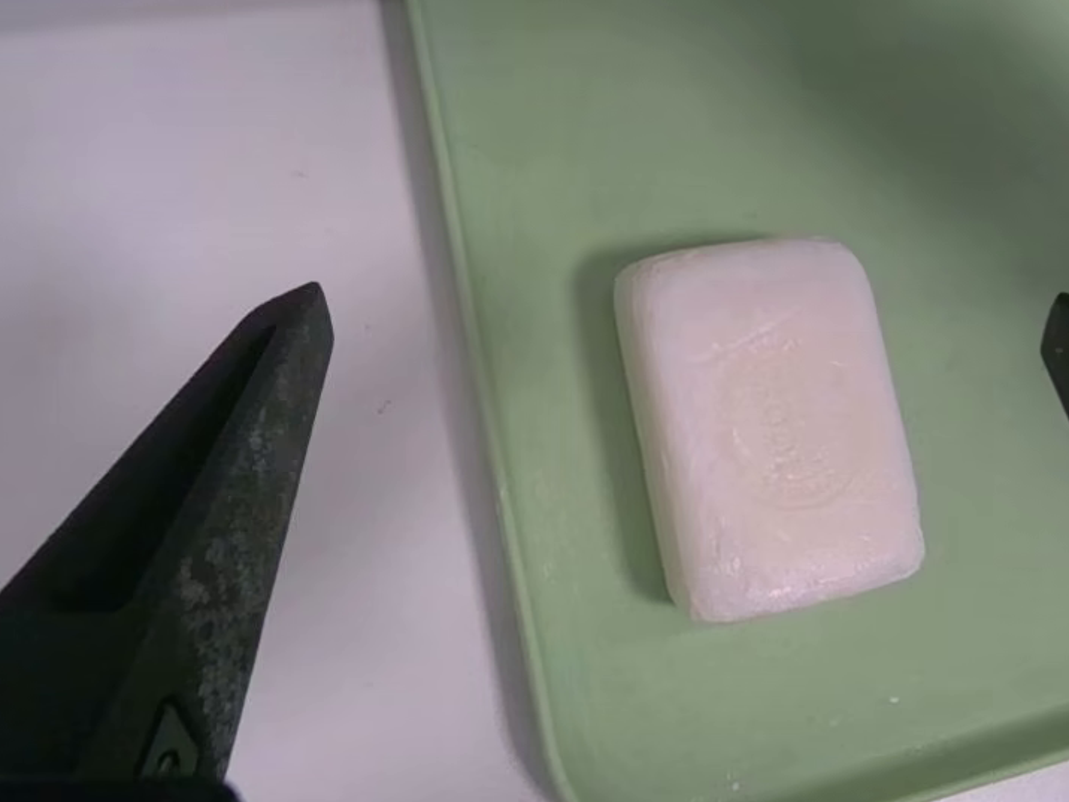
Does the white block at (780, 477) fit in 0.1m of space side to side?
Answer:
yes
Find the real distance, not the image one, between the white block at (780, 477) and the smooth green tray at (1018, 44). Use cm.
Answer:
16.1
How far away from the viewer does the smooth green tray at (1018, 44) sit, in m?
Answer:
0.287
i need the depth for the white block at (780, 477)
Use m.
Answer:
0.219
